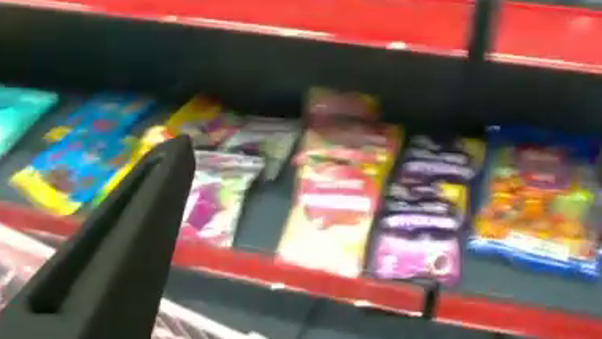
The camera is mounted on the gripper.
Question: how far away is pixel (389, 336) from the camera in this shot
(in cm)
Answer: 99.2

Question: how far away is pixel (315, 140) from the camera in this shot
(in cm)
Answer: 80.1

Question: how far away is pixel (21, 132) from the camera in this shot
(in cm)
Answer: 89.2

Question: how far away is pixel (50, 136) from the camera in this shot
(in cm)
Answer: 89.2

